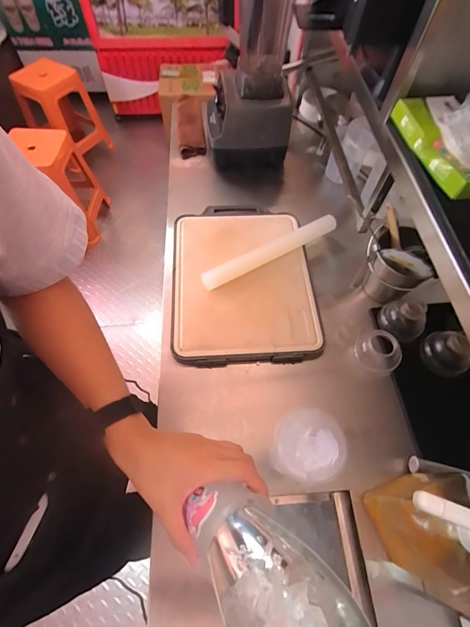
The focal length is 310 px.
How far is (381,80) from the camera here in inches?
20.39

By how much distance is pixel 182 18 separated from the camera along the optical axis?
1.843 meters

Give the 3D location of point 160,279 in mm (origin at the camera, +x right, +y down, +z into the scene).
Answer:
(-382, -173, 1608)

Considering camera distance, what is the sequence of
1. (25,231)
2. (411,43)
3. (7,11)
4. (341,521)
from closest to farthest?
(25,231) → (411,43) → (341,521) → (7,11)

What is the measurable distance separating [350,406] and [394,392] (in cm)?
8.6

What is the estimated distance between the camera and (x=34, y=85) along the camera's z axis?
1.743m

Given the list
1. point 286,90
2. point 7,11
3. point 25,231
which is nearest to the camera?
point 25,231

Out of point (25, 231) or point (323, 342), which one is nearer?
point (25, 231)

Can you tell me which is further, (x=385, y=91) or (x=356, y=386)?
(x=356, y=386)

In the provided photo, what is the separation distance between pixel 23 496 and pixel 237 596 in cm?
23.1

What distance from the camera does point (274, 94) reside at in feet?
2.516

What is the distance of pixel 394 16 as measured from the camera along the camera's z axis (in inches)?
21.10

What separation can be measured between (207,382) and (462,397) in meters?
0.498

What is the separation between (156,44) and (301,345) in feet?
7.409

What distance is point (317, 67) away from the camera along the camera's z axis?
1.023m

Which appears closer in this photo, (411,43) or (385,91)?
(411,43)

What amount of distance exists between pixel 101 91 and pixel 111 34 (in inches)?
15.90

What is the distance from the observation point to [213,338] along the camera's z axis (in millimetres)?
612

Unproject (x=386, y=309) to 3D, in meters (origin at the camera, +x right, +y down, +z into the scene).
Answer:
(0.318, -0.007, 0.656)

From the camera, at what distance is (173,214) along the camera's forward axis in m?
0.944

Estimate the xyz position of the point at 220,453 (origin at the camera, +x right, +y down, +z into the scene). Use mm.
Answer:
(-16, 155, 345)

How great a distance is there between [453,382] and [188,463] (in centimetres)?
56.0

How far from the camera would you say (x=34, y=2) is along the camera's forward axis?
1.928m
